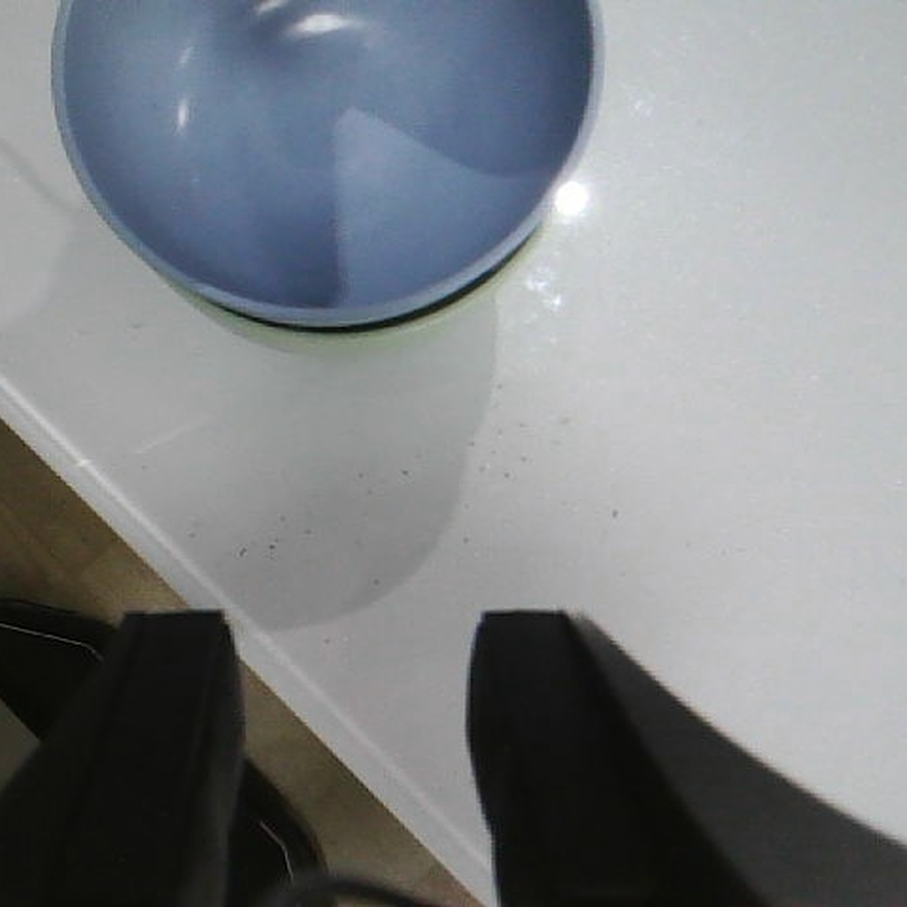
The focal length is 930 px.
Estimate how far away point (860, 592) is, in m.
0.284
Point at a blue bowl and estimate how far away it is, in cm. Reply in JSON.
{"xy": [320, 161], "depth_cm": 31.0}
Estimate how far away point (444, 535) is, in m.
0.294
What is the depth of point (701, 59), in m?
0.342
